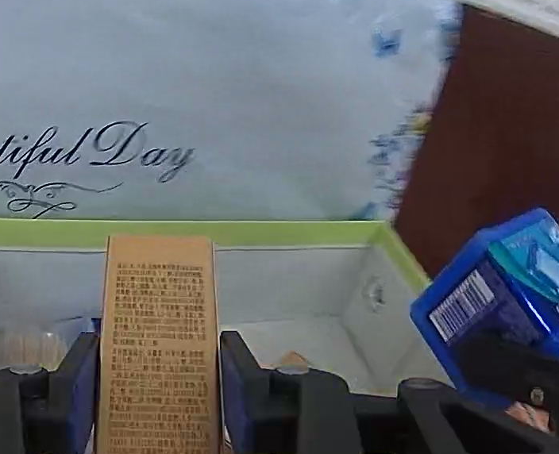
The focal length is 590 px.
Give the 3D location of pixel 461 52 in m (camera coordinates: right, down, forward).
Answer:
(0.121, -0.108, 0.356)

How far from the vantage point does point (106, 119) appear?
289mm

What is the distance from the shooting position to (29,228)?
296 millimetres

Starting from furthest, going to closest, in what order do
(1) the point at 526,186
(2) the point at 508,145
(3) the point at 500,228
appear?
1. (1) the point at 526,186
2. (2) the point at 508,145
3. (3) the point at 500,228

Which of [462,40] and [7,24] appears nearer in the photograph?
[7,24]

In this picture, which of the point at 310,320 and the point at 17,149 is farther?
the point at 310,320

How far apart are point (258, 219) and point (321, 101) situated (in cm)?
8.3

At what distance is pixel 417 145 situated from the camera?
384 millimetres

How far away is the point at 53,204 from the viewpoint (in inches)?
12.05

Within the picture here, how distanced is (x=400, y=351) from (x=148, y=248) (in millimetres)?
254

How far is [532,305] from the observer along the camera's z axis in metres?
0.191

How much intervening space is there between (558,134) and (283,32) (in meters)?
0.268

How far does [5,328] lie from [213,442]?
0.827ft

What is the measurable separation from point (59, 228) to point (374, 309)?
21.4cm

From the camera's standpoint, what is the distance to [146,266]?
151 mm

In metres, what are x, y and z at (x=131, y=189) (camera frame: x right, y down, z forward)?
(-0.082, -0.021, 0.319)

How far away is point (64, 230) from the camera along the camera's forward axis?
0.305 meters

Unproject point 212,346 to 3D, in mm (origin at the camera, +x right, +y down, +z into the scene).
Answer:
(-16, 29, 140)

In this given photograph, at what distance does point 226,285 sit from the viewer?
370 mm

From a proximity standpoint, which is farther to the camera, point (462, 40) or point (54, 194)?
point (462, 40)

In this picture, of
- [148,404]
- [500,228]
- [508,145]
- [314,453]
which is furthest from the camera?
[508,145]

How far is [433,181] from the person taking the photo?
40.9 cm

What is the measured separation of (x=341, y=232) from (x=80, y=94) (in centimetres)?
19.0
